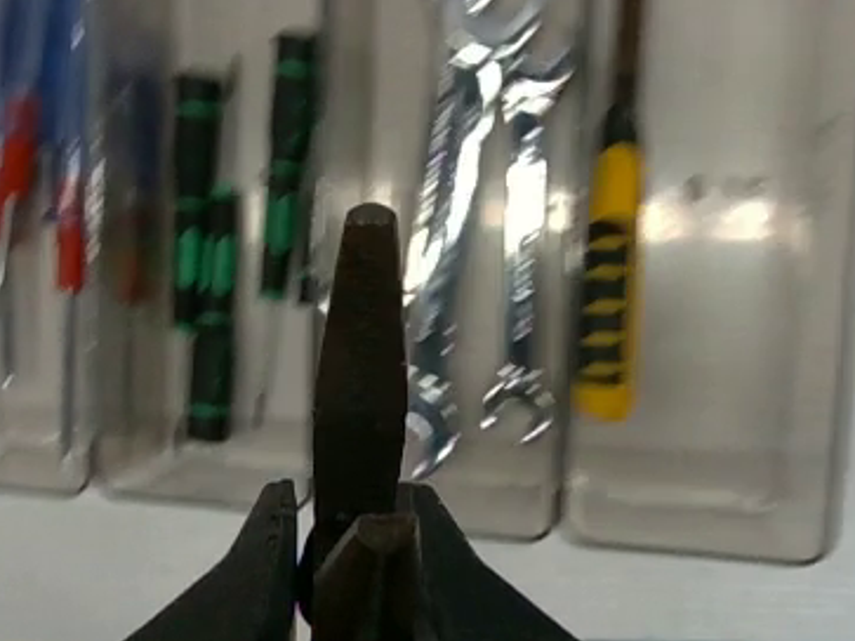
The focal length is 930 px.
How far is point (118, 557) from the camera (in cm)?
38.6
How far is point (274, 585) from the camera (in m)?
0.100
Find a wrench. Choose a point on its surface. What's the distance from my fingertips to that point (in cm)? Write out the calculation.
Where the fingertips would meet: pixel (343, 508), depth ~ 14.9 cm
Wrench: pixel (535, 86), depth ~ 33.4 cm
Forward = object depth - fingertip depth = 33.4 - 14.9 = 18.5 cm
Right of the fingertips ~ 6.7 cm
Down from the fingertips ~ -12.3 cm
Straight-line distance = sqrt(forward**2 + right**2 + down**2) = sqrt(18.5**2 + 6.7**2 + (-12.3)**2) = 23.2 cm
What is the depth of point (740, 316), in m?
0.323
